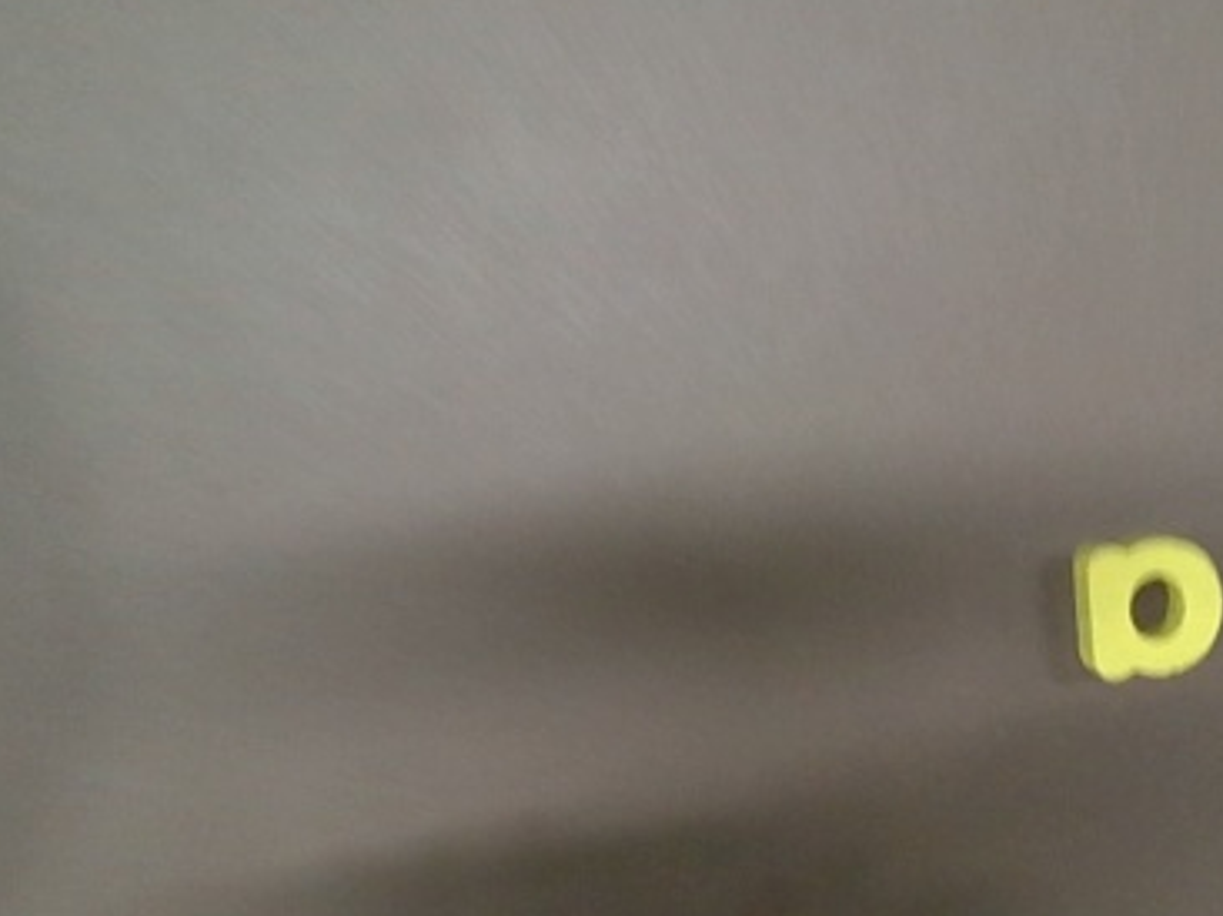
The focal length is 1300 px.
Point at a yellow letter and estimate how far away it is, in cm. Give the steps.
Pixel: (1117, 650)
Edge pixels: (1076, 613), (1220, 601)
Apparent span = √((1220 − 1076)² + (613 − 601)²) = 144 px
Actual span ≈ 2.7 cm
Distance = focal length × actual span / apparent span = 1300 × 2.7 / 144 = 24.4 cm
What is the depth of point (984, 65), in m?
0.230
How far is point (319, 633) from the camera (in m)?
0.231
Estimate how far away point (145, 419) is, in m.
0.225
